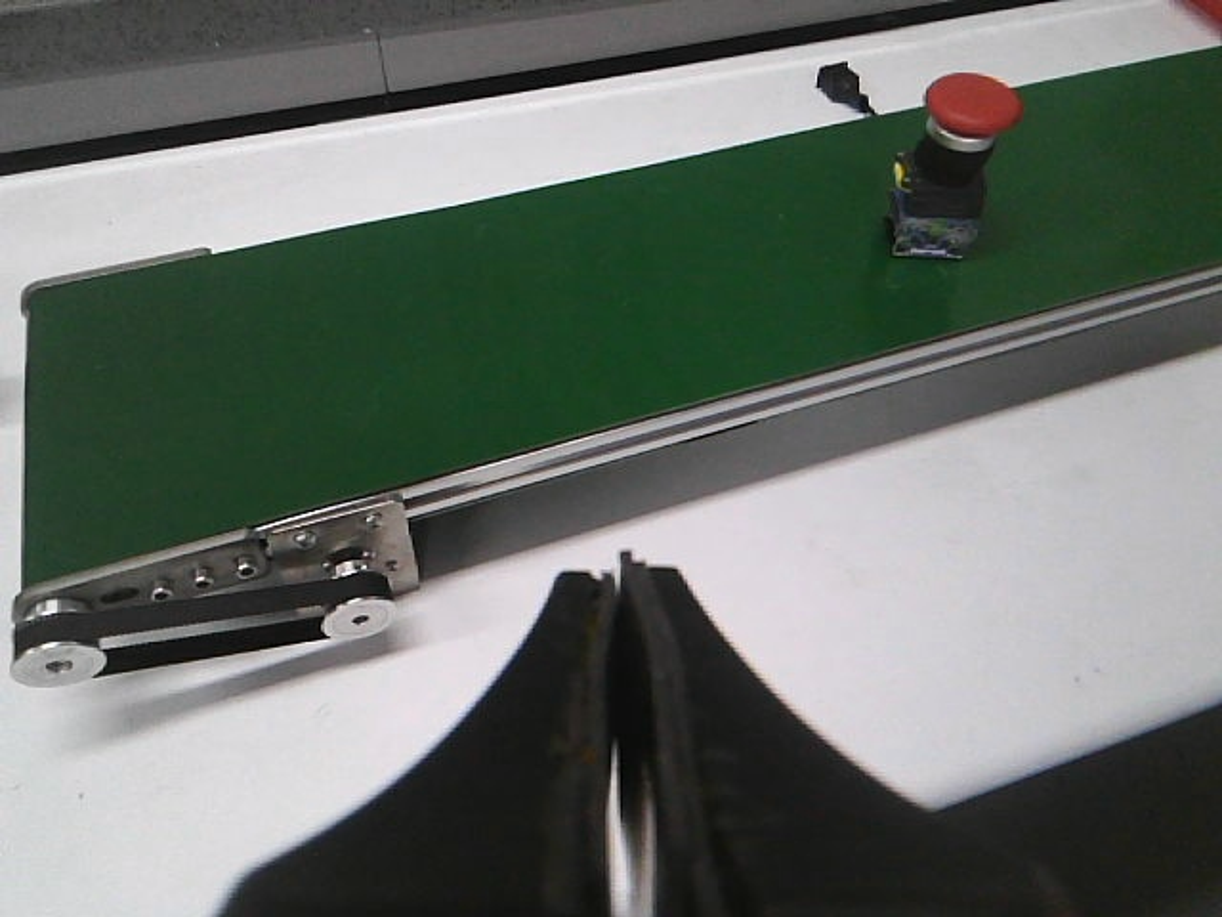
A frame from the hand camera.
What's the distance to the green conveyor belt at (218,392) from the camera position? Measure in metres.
0.372
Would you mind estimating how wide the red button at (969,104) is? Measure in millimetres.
37
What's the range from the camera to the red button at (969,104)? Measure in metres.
0.380
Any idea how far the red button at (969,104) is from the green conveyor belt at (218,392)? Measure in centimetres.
32.1
